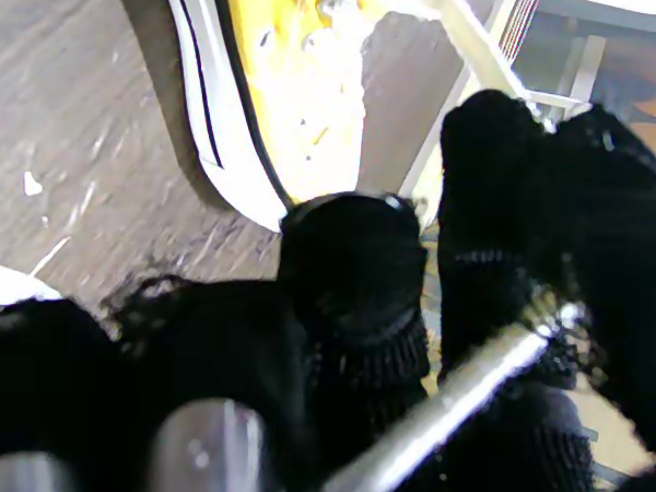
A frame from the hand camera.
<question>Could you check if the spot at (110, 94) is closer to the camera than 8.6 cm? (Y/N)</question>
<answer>N</answer>
